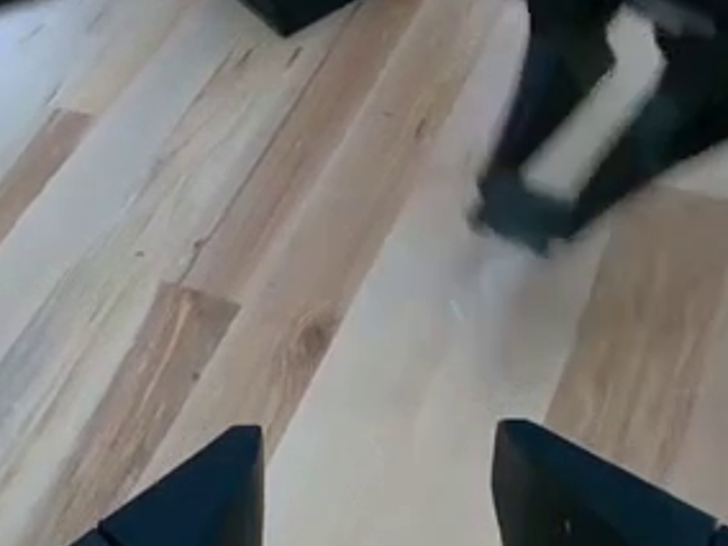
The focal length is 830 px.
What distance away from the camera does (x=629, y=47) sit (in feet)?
1.398

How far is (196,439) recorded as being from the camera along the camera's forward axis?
0.315m

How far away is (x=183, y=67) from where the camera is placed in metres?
0.457

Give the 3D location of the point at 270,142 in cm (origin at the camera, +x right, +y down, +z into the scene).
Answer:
(-4.7, -6.4, 41.3)

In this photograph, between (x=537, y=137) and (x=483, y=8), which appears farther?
(x=483, y=8)

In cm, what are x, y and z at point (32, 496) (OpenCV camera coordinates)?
(-12.8, 8.6, 30.7)

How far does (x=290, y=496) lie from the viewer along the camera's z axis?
0.973 feet

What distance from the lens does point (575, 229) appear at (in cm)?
28.7

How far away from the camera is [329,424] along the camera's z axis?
12.35 inches

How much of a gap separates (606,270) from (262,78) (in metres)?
0.209

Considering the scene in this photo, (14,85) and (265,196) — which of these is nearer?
(265,196)

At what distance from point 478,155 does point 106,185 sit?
181 millimetres

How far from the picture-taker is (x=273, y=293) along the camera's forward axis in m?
0.355

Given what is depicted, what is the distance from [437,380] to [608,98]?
0.173m

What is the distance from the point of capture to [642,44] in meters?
0.426

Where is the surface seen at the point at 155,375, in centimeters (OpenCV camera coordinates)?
(-8.6, 4.2, 33.5)

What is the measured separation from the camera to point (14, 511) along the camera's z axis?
30.3 cm

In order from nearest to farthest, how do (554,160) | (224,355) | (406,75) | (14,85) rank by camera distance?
(224,355), (554,160), (406,75), (14,85)

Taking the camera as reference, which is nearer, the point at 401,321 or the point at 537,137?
the point at 537,137

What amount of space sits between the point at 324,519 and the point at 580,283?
14.0 cm

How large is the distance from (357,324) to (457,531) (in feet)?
0.313

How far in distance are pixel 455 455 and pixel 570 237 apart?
3.43 inches

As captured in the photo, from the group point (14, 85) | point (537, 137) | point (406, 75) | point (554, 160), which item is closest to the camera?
point (537, 137)
